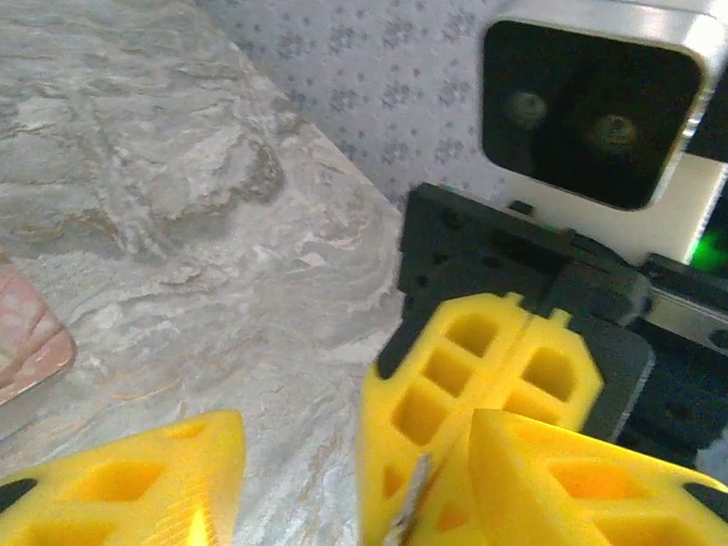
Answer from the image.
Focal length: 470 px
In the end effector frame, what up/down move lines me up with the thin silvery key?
Down: 13 mm.

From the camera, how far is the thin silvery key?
Approx. 90 mm.

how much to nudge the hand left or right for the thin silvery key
Right: 9 mm.

